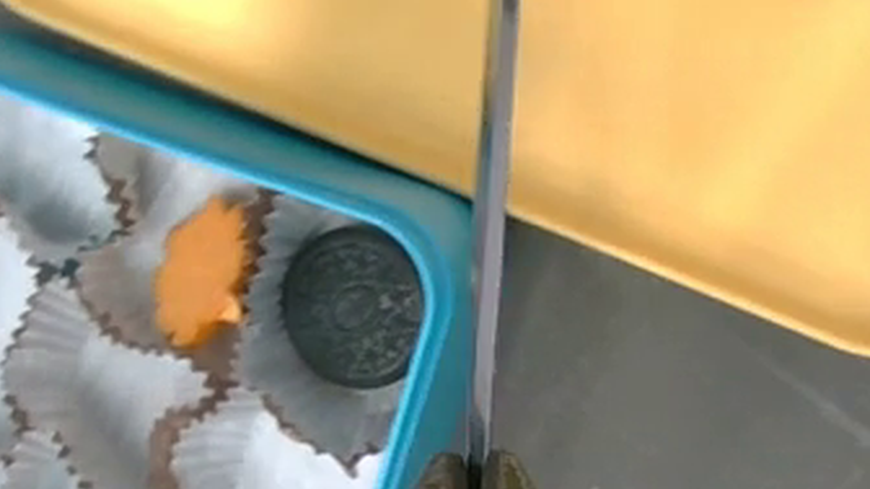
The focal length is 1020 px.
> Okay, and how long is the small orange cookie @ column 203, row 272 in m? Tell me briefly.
Roughly 0.041 m at its longest.
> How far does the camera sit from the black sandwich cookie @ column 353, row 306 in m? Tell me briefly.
Somewhere near 0.281 m.
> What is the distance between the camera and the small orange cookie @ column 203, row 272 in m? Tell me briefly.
0.279 m, roughly.
